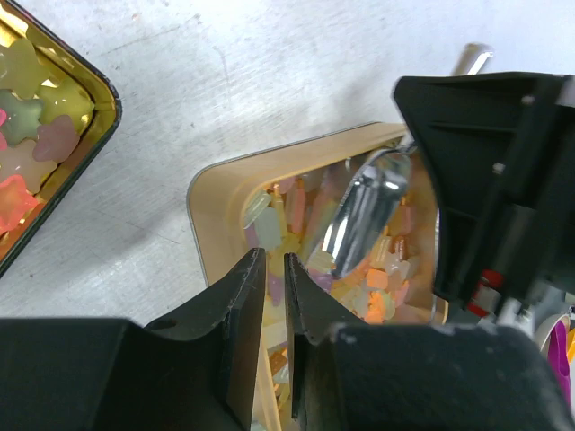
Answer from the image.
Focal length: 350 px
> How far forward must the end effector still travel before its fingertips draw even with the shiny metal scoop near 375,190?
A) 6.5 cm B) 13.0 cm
A
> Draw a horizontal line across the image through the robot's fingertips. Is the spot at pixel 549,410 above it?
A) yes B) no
B
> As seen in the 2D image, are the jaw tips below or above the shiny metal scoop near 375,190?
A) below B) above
A
